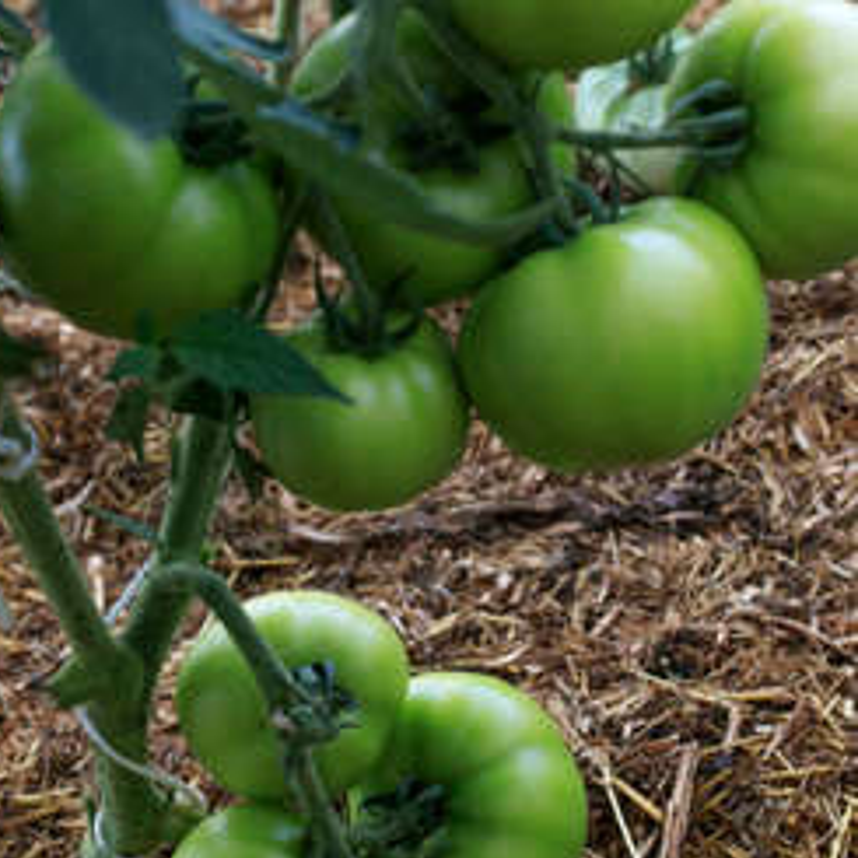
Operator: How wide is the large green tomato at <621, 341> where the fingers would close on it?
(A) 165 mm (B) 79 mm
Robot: B
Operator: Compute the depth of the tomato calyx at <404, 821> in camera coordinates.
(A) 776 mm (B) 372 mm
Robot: A
